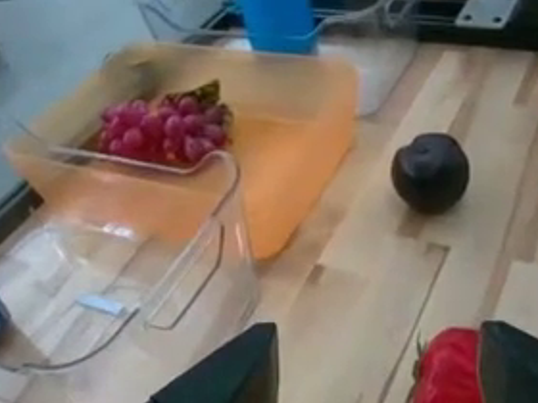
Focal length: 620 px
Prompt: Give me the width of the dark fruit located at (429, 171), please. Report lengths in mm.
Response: 56 mm

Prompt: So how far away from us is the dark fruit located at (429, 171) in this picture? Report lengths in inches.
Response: 17.6 in

